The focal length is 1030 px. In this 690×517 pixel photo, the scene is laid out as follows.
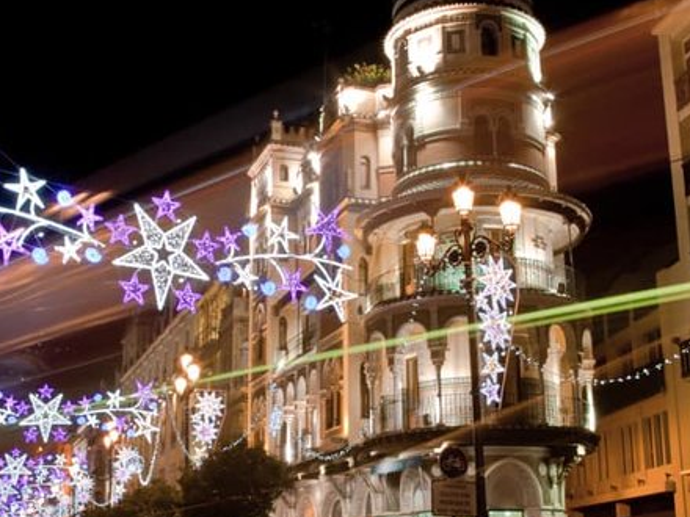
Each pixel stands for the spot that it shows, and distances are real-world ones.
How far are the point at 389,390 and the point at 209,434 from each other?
713 centimetres

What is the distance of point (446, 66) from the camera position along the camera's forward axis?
36.4 metres

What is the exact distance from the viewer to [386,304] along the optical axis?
3503cm

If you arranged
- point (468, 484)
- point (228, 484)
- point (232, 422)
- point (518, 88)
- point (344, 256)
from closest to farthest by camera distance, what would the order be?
point (468, 484) < point (344, 256) < point (228, 484) < point (518, 88) < point (232, 422)

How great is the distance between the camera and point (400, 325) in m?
35.2

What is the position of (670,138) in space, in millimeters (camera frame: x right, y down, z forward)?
(11467, -4219, 36546)

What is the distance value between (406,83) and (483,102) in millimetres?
2980

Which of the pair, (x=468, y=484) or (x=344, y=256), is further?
(x=344, y=256)

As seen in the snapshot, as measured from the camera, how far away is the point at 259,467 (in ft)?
103

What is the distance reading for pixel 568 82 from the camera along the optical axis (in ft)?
136

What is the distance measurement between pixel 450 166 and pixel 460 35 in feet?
17.7

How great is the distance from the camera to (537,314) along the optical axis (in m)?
34.3

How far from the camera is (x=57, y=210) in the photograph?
15.2m

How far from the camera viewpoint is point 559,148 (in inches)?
1653

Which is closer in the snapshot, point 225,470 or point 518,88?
point 225,470

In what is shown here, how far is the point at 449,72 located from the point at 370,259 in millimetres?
7374

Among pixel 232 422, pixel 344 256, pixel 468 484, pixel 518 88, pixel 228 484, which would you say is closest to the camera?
pixel 468 484

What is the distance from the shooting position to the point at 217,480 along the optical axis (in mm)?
30409

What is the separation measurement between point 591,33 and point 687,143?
24.2 feet

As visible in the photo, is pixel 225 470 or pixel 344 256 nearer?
pixel 344 256

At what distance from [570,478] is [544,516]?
1242cm

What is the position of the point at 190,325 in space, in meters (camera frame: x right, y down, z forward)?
(-10.21, 4.41, 67.54)

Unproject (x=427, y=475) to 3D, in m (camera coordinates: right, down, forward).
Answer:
(2.72, 7.17, 33.71)
